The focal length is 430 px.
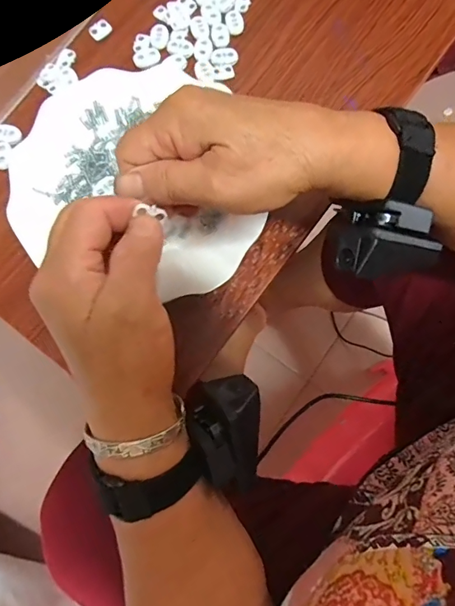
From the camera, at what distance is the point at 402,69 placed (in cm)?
35.6

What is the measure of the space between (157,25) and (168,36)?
0.55 inches

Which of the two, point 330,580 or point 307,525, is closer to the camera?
point 330,580

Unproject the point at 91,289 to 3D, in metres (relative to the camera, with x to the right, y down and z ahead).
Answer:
(-0.062, -0.006, 0.197)

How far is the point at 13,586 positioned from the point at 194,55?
66.8 centimetres

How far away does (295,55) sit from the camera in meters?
0.362

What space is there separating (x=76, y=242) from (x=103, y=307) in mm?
34

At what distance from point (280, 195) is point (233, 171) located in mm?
30

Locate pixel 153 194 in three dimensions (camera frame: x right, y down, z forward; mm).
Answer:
(-39, -57, 228)

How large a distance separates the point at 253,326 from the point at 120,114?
392 millimetres

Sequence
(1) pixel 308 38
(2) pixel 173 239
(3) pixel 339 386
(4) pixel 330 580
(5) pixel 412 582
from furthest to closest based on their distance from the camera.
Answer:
1. (3) pixel 339 386
2. (1) pixel 308 38
3. (2) pixel 173 239
4. (4) pixel 330 580
5. (5) pixel 412 582

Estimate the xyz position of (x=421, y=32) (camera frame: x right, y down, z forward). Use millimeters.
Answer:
(163, -229, 365)

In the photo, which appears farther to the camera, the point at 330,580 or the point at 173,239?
the point at 173,239

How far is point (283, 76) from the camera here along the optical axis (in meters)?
0.358

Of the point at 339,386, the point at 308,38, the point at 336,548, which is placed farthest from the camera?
the point at 339,386

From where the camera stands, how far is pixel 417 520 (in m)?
0.220

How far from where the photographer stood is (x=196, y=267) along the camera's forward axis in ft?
0.977

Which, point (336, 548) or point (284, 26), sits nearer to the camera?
point (336, 548)

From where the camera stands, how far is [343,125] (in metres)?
0.222

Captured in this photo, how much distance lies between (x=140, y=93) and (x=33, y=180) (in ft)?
0.347

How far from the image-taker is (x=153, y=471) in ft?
0.715

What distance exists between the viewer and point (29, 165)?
0.315 m

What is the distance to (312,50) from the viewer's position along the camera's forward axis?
364 millimetres
